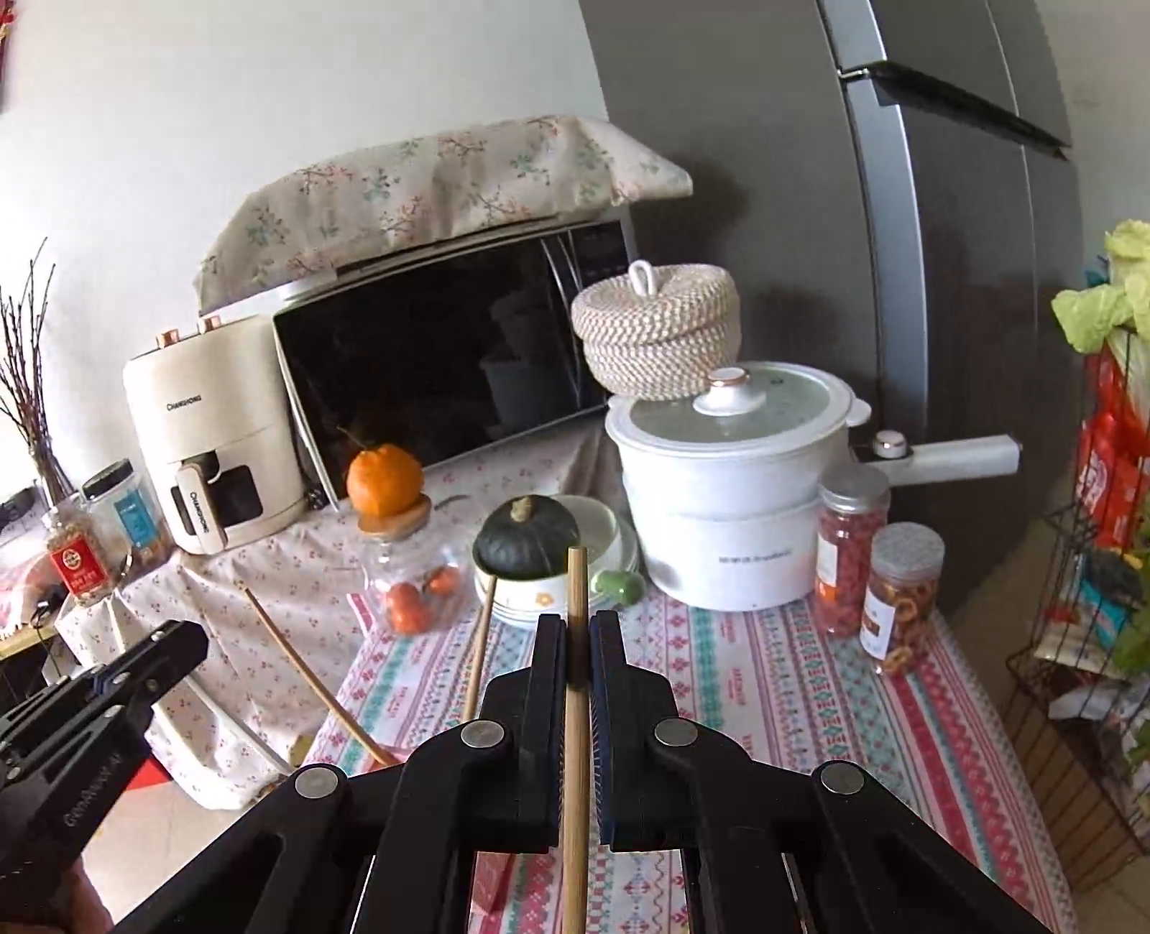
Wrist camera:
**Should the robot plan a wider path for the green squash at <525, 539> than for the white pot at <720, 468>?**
No.

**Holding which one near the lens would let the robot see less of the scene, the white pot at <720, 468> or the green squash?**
The white pot.

